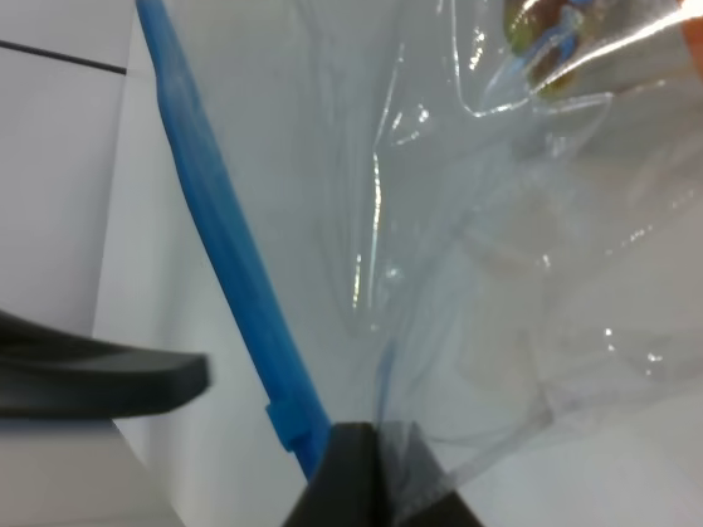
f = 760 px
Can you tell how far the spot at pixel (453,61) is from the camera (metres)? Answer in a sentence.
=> The z-distance from the camera to the spot at pixel (453,61) is 0.343 m.
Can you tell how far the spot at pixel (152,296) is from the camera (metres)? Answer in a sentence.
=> The z-distance from the camera to the spot at pixel (152,296) is 0.643 m.
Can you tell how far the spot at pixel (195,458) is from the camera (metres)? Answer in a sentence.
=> The z-distance from the camera to the spot at pixel (195,458) is 0.532 m.
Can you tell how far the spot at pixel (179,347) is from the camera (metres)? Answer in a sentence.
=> The z-distance from the camera to the spot at pixel (179,347) is 0.580 m.
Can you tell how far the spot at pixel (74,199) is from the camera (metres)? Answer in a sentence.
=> The z-distance from the camera to the spot at pixel (74,199) is 0.772 m.
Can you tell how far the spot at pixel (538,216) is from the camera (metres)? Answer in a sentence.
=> The z-distance from the camera to the spot at pixel (538,216) is 0.290 m.
